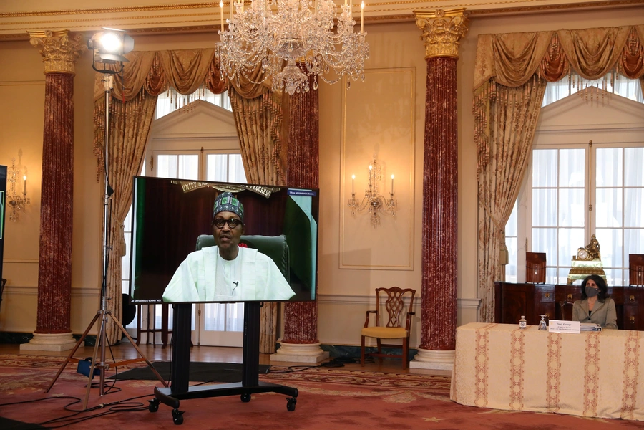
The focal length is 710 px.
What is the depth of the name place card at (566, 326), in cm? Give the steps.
Opposite edges: (548, 326), (580, 328)
Physical size ≈ 27.7 cm
Size in pixels = √((580 − 548)² + (328 − 326)²) = 32 px
Distance from the camera = focal length × physical size / size in pixels = 710 × 27.7 / 32 = 614.6 cm
